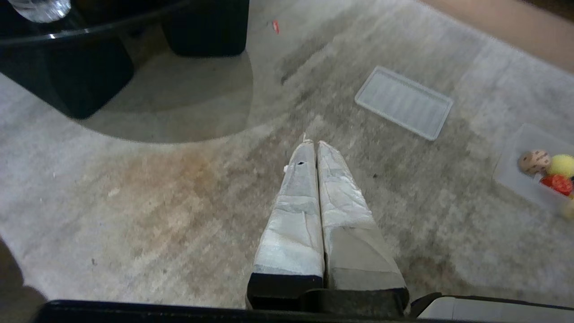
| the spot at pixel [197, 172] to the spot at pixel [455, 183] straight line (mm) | 689 |
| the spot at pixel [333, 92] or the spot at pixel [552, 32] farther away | spot at pixel [552, 32] |
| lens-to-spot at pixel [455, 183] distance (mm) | 774 |
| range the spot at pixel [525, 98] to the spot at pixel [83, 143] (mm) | 1344 |
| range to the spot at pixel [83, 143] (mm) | 792 |
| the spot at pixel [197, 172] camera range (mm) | 763 |
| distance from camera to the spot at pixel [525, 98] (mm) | 923 |
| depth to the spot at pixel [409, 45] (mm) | 1020 |
